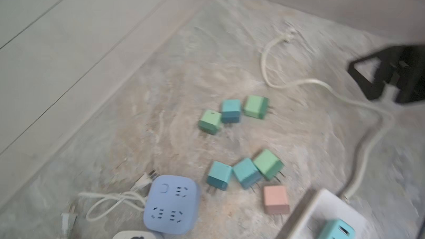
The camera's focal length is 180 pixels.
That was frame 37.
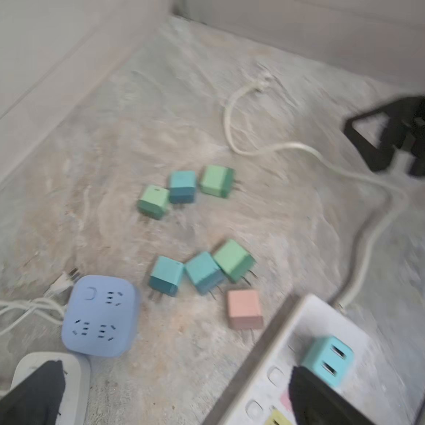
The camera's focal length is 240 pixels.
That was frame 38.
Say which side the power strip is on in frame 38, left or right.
right

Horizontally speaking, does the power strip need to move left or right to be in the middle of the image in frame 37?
left

